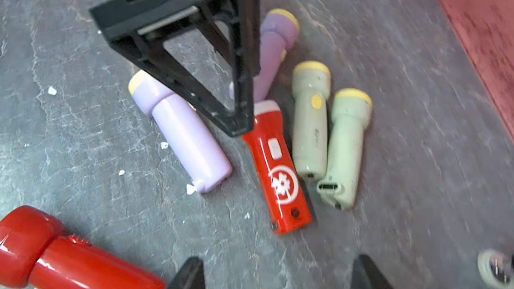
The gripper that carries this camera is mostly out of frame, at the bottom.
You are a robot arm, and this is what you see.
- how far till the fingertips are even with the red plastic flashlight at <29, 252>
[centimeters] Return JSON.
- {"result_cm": 8.0}
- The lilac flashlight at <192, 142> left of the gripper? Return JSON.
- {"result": true}
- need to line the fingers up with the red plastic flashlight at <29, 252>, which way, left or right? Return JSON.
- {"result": "left"}
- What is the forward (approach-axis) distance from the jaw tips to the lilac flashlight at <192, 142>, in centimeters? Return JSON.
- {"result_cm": 17.6}
